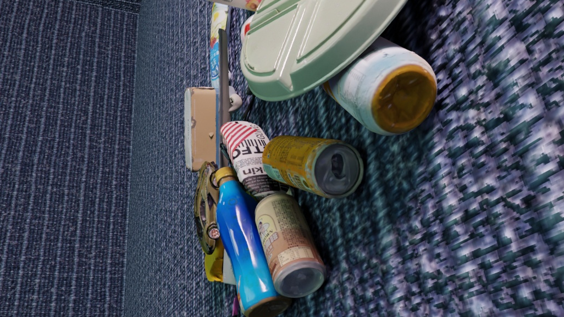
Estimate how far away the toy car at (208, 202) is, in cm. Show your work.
Opposite edges: (207, 161), (208, 254)
True size ≈ 15.8 cm
Size in pixels = √((208 - 207)² + (254 - 161)²) = 93 px
Focal length ≈ 500 px
Distance = focal length · true size / size in pixels = 500 · 15.8 / 93 = 84.9 cm
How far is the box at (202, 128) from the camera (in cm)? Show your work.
Opposite edges: (197, 87), (196, 171)
True size ≈ 16.9 cm
Size in pixels = √((197 - 196)² + (171 - 87)²) = 84 px
Distance = focal length · true size / size in pixels = 500 · 16.9 / 84 = 100.6 cm
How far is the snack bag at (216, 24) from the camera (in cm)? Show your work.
Opposite edges: (221, 3), (215, 89)
True size ≈ 17.4 cm
Size in pixels = √((221 - 215)² + (89 - 3)²) = 86 px
Distance = focal length · true size / size in pixels = 500 · 17.4 / 86 = 101.2 cm
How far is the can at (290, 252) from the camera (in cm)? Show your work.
Opposite edges: (271, 194), (305, 296)
True size ≈ 12.2 cm
Size in pixels = √((305 - 271)² + (296 - 194)²) = 108 px
Distance = focal length · true size / size in pixels = 500 · 12.2 / 108 = 56.5 cm
